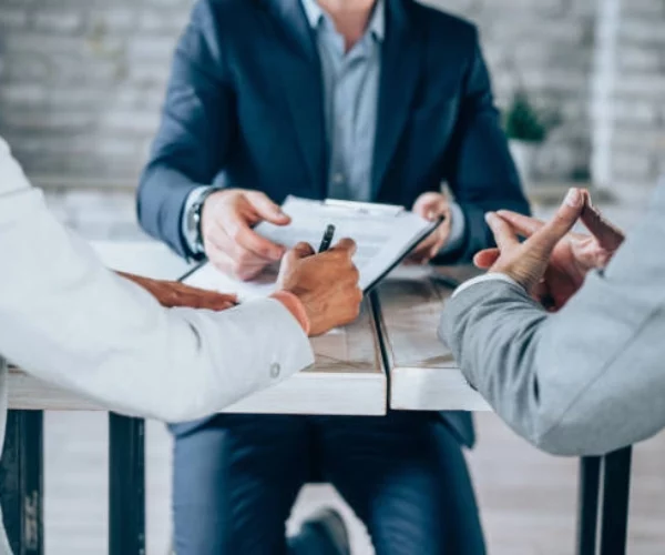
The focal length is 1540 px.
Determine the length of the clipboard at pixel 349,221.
0.30 meters
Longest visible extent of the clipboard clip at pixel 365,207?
0.09 meters
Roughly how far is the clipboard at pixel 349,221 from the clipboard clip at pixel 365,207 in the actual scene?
0.04 meters
